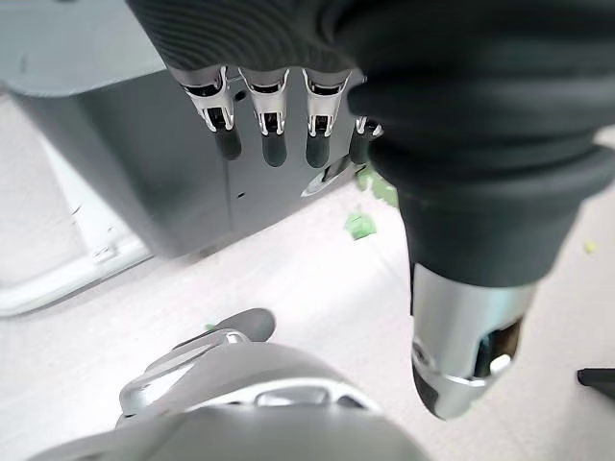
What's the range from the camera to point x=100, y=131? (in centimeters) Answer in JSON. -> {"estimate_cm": 21.4}
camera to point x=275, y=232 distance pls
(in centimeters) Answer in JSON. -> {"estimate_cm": 63.2}
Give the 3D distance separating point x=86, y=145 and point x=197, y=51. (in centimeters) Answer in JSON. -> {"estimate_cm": 18.9}
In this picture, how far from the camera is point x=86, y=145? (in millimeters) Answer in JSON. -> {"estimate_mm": 219}
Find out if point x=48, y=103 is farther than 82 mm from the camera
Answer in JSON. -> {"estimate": true}
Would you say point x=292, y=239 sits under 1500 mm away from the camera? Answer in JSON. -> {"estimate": true}
